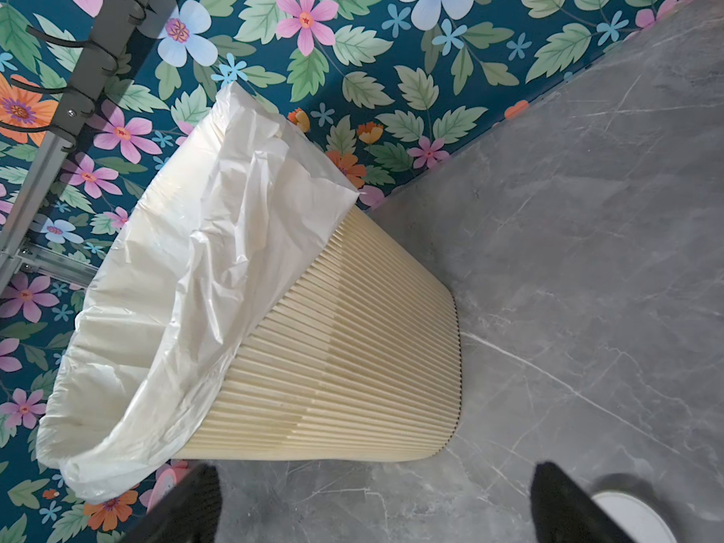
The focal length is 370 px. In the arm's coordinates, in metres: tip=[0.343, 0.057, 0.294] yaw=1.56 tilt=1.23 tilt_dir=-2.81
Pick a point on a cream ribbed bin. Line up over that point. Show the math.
Cream ribbed bin: pixel (344, 374)
Spot straight below the gripper: (643, 536)
Offset right in the picture ≈ -0.116 m
Offset up in the picture ≈ 0.087 m
Picture right, in the arm's axes = (cos(yaw), sin(yaw)) = (cos(1.56), sin(1.56)) = (0.011, 1.000)
Picture up, in the arm's axes = (-sin(yaw), cos(yaw)) = (-1.000, 0.011)
Move = offset right * picture right + offset up * picture up = -0.116 * (0.011, 1.000) + 0.087 * (-1.000, 0.011) = (-0.088, -0.115) m
Goal = tip + move = (0.343, 0.057) + (-0.088, -0.115) = (0.255, -0.058) m
Distance to move = sqrt((-0.088)^2 + (-0.115)^2) = 0.145 m
Already lined up (within 0.02 m)? 0.145 >= 0.02, so no
